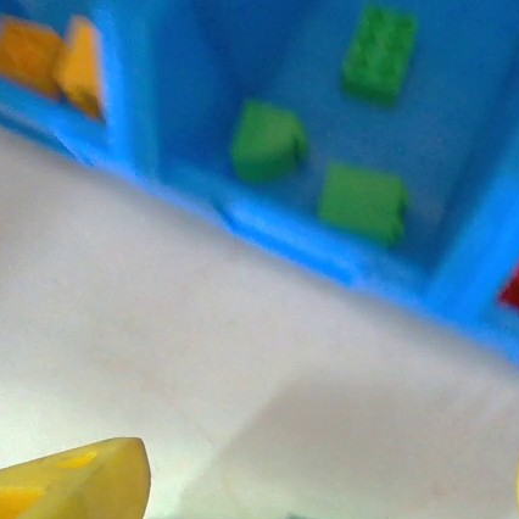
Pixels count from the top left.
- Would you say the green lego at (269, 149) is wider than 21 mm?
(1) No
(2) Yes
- (2) Yes
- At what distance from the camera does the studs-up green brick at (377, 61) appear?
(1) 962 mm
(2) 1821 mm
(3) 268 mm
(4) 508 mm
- (3) 268 mm
